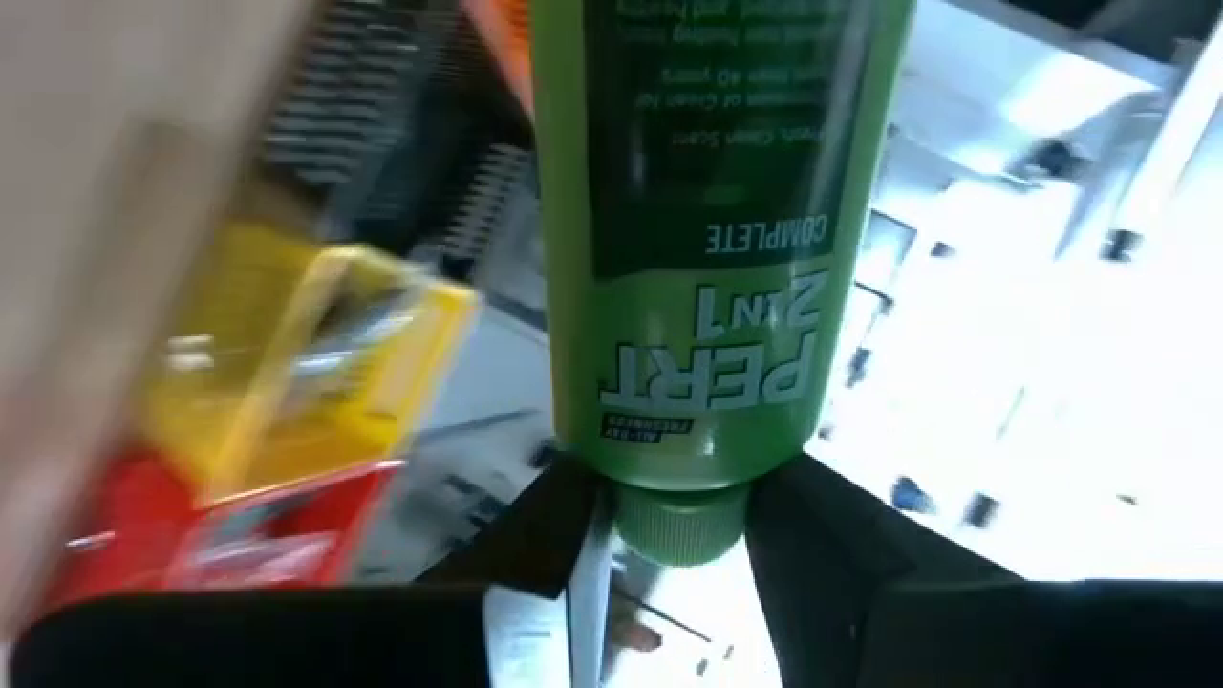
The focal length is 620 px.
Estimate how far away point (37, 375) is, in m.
0.208
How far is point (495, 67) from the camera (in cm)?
30.7
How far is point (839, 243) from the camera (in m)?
0.071
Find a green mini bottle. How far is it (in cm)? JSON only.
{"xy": [711, 98], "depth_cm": 6.1}
